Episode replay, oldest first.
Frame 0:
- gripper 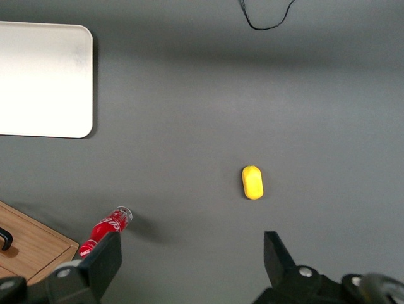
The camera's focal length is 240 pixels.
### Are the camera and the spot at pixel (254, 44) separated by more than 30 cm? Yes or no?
Yes

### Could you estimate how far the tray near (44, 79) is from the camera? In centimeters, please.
59.1 cm

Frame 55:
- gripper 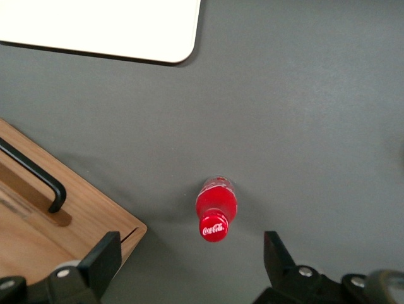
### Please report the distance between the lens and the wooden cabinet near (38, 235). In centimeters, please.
24.8 cm

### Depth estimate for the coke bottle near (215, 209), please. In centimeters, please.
24.3 cm

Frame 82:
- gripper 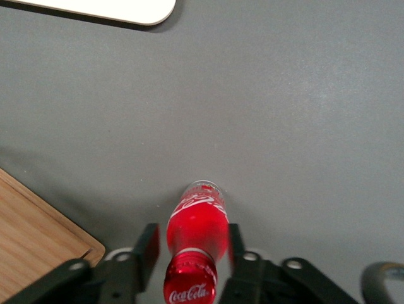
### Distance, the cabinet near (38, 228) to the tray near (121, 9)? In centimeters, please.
26.5 cm

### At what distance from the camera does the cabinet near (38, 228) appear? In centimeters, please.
25.8 cm

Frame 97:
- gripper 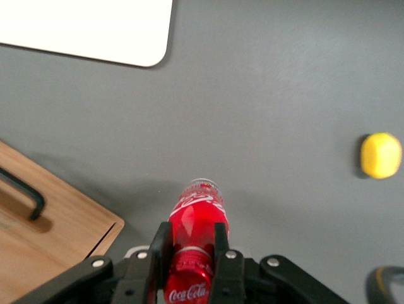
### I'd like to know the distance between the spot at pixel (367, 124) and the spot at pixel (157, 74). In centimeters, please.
39.4 cm

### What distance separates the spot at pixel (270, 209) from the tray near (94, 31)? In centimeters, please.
44.0 cm

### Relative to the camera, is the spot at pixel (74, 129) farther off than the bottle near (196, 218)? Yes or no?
Yes

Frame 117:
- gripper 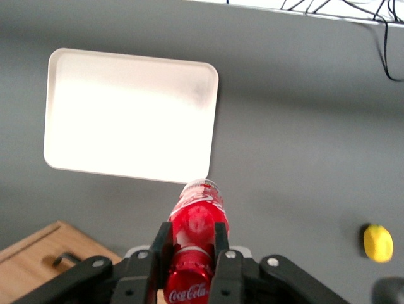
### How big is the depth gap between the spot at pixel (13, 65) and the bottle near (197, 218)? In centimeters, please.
36.9 cm

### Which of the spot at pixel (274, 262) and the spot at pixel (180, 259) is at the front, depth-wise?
The spot at pixel (274, 262)

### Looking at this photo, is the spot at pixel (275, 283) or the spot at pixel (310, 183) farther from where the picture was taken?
The spot at pixel (310, 183)

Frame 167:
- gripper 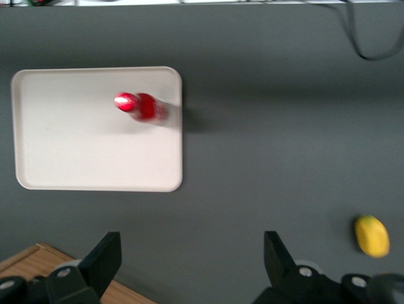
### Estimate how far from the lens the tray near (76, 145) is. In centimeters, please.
54.4 cm

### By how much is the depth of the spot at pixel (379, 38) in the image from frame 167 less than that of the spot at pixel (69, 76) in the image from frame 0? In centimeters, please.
9.3 cm

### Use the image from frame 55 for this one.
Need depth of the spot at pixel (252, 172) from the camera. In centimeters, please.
40.7 cm

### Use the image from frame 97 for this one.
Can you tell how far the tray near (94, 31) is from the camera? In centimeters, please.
39.9 cm

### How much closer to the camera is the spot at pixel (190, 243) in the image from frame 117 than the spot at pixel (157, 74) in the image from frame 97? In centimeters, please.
26.9 cm

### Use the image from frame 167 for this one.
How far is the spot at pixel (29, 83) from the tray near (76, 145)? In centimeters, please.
17.6 cm

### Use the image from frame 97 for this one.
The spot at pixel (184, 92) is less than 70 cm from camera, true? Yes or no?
Yes

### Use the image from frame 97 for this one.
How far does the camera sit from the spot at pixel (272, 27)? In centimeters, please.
41.4 cm

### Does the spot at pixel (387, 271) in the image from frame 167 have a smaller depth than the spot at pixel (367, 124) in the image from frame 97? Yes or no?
No

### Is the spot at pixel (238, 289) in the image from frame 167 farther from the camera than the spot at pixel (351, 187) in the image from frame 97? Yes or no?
Yes

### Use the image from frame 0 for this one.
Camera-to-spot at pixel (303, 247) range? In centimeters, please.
63.1 cm

